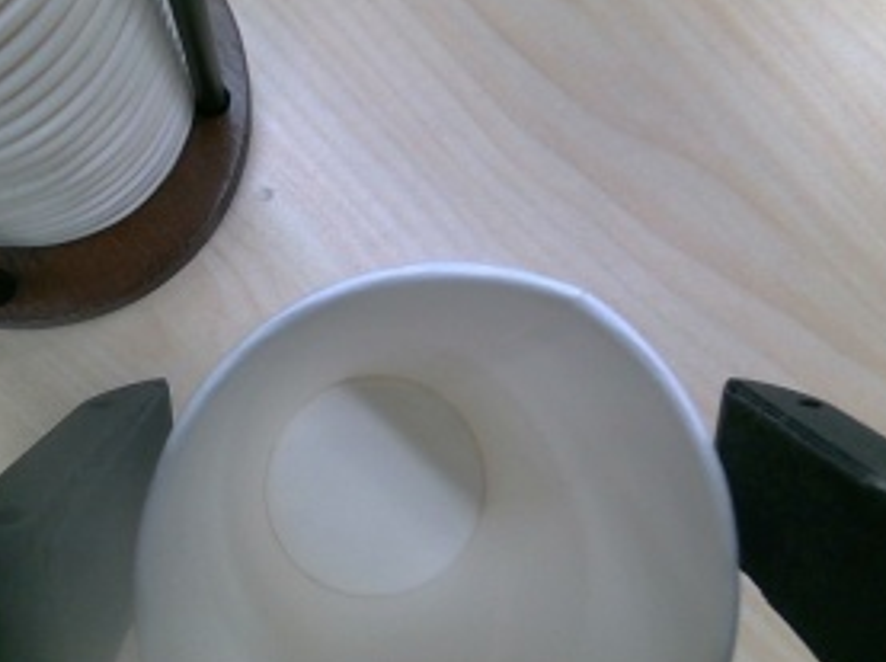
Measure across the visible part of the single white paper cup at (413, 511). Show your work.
Physical size ≈ 6.5 cm
Endpoints: (148, 511), (727, 511)
Size in the image = 727 − 148 = 579 px
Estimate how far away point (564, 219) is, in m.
0.181
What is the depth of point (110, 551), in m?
0.074
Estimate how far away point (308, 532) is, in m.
0.167
